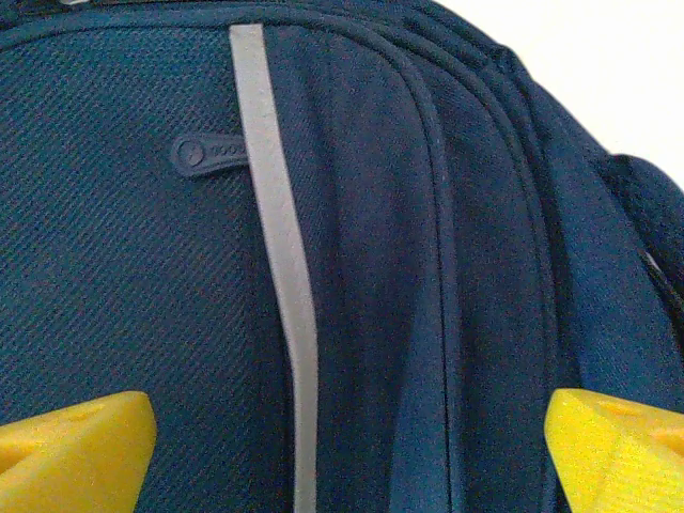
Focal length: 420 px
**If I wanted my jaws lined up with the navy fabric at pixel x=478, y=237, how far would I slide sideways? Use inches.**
right 1.5 inches

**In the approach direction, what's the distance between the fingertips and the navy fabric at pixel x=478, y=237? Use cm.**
4.3 centimetres

